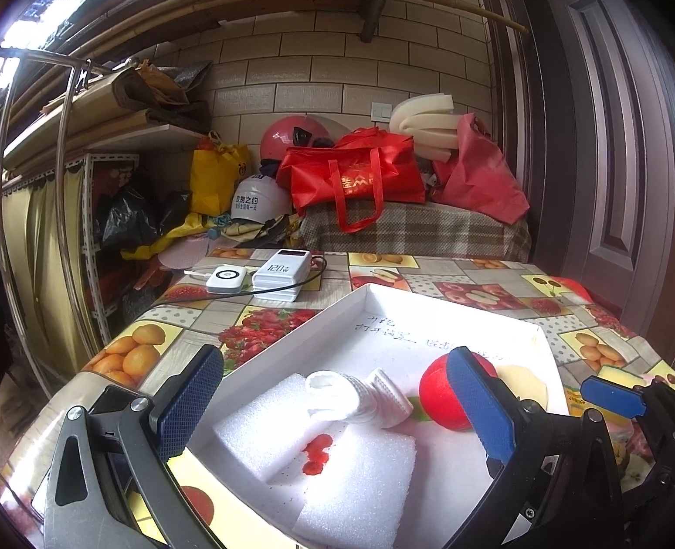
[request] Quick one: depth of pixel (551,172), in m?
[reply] 0.641 m
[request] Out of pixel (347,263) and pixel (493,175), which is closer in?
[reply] Pixel (347,263)
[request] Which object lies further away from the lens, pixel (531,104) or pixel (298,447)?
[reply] Pixel (531,104)
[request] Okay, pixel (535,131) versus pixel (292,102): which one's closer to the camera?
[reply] Pixel (535,131)
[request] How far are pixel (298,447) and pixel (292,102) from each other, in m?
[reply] 1.124 m
